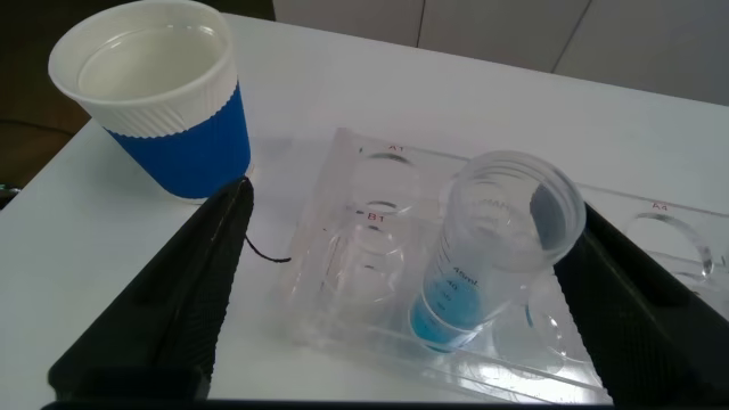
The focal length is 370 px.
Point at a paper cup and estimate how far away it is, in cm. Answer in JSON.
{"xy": [142, 64], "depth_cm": 17.0}
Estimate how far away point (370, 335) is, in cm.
18.3
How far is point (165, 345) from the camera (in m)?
0.067
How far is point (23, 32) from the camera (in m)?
1.562
